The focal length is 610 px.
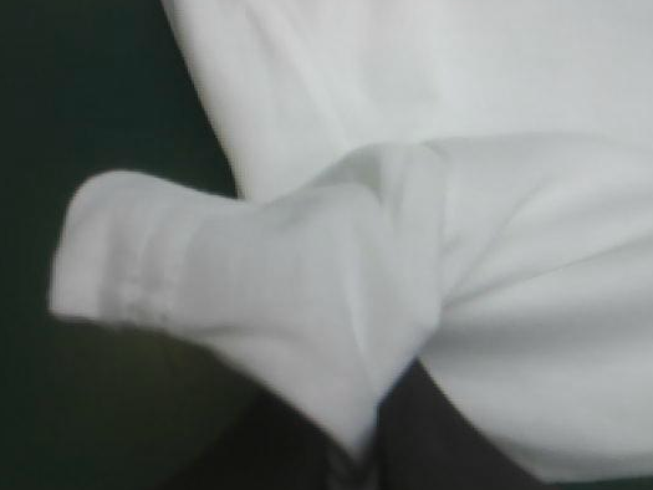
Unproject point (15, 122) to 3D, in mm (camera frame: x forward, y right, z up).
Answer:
(212, -106, 42)

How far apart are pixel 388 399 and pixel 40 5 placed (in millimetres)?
188

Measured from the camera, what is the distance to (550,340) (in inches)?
6.36

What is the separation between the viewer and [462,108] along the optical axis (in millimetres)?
179

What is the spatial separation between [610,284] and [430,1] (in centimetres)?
9.8

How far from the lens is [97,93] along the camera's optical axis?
0.21 metres

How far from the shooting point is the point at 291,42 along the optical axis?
0.583 feet

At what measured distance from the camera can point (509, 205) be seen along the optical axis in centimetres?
16.7

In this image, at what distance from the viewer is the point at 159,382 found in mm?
219

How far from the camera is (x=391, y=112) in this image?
0.18m

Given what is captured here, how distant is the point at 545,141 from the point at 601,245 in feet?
0.11

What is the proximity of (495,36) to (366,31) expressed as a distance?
0.131 ft

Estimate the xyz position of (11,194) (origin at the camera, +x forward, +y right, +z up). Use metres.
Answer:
(0.216, -0.108, 0.018)

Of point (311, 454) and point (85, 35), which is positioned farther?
point (85, 35)

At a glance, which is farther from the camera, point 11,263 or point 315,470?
point 11,263

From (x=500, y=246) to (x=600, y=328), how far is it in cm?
3.3

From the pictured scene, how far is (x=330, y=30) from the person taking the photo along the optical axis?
18.2cm

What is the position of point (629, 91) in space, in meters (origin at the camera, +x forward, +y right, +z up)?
(0.180, 0.091, 0.046)

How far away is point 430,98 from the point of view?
0.18 metres

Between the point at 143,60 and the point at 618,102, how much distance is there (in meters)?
0.15

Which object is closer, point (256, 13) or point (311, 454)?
point (311, 454)
